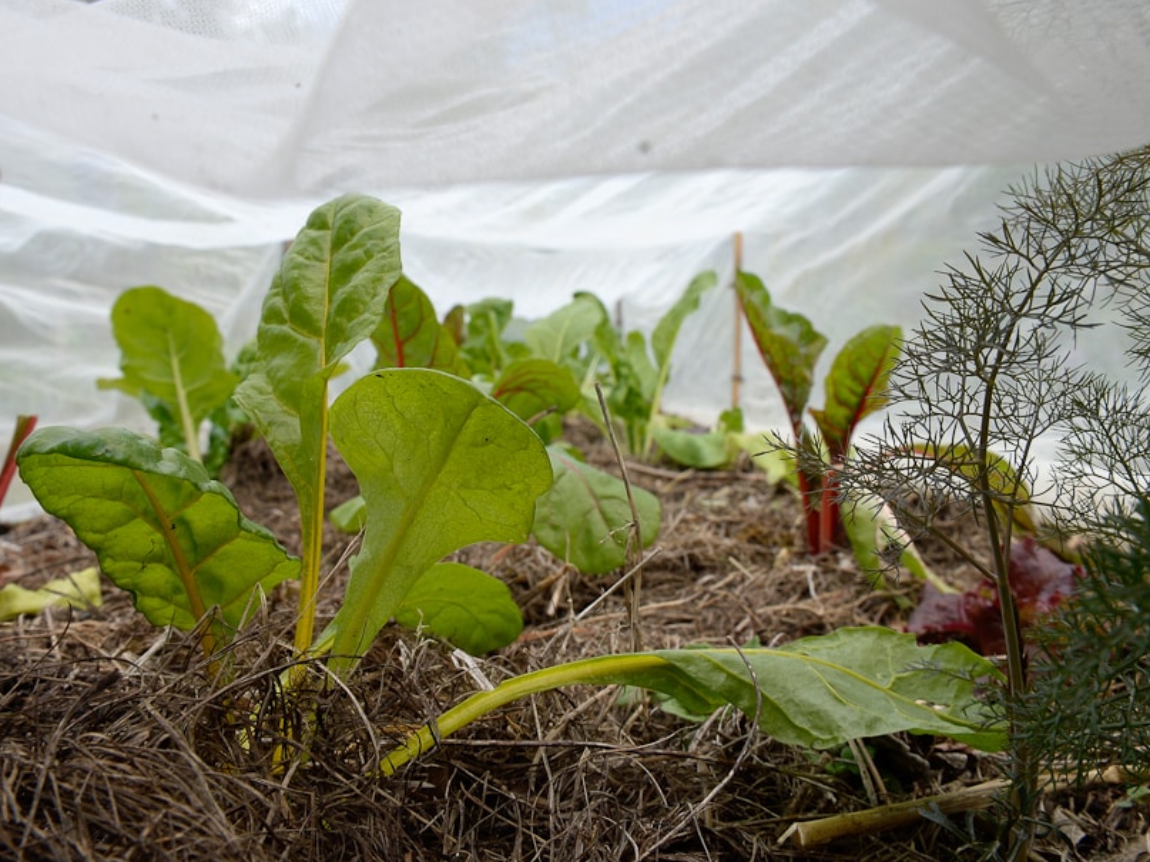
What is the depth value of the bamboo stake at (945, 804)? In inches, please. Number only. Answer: 16.6
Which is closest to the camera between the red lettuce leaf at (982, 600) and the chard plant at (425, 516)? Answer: chard plant
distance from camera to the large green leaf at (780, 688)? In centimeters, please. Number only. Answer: 40.4
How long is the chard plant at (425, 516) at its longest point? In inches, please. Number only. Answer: 16.3
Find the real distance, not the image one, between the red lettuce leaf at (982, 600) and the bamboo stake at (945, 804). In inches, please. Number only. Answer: 5.7
